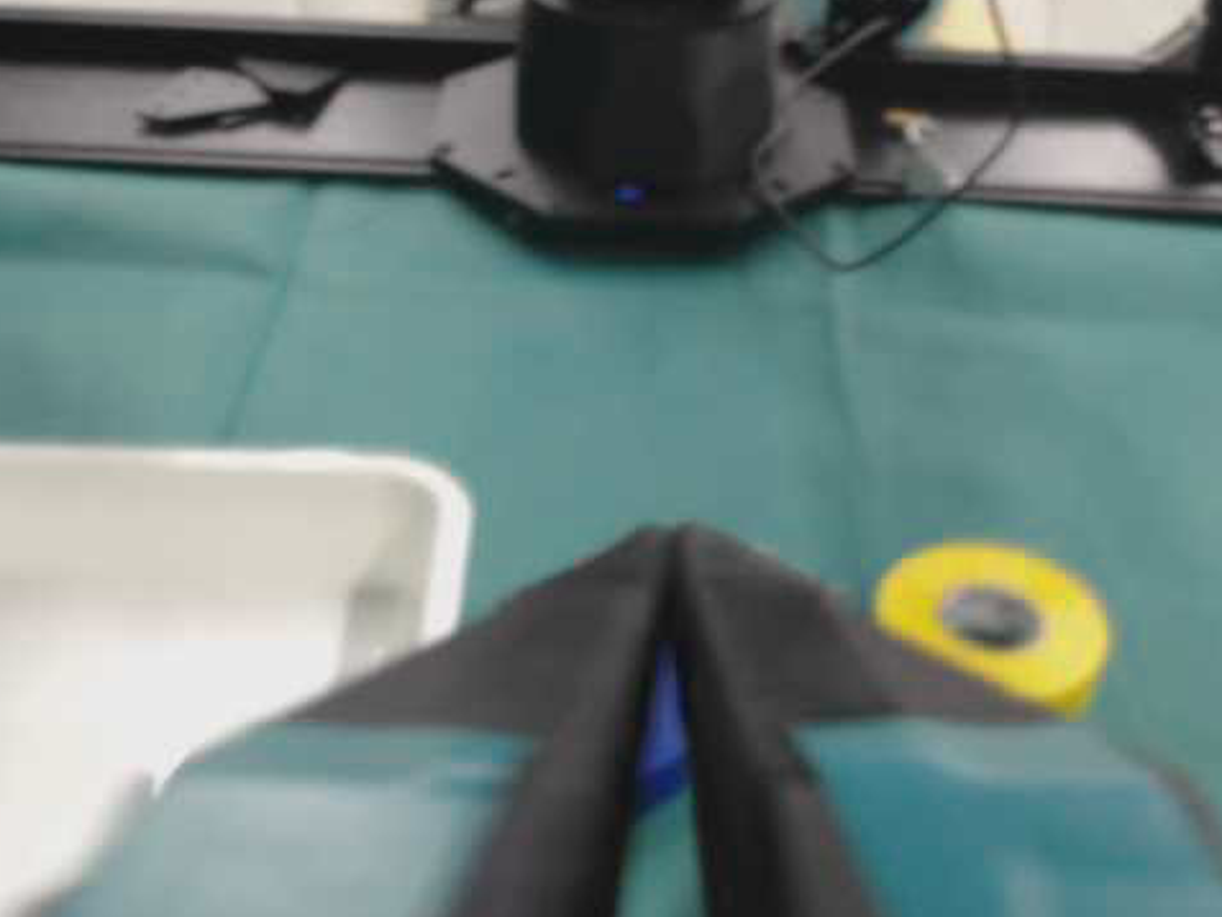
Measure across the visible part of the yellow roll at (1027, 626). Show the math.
Physical span ≈ 7.4 cm
Opposite edges: (899, 562), (1106, 665)
Span in the image = √((1106 − 899)² + (665 − 562)²) = 231 px
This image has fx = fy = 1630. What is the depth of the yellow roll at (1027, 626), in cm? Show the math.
Depth = focal length × physical span / span in the image = 1630 × 7.4 / 231 = 52.2 cm
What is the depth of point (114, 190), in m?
0.78
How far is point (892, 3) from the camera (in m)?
0.90
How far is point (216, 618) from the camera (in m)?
0.54
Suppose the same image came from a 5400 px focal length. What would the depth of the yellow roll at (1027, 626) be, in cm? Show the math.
Depth = focal length × physical span / span in the image = 5400 × 7.4 / 231 = 173.0 cm
